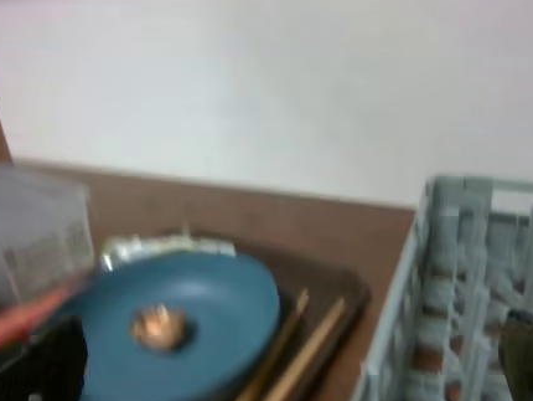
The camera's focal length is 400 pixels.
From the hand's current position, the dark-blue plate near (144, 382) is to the left.
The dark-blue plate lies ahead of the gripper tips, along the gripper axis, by 16.4 cm.
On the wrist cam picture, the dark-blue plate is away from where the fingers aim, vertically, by 20.3 cm down.
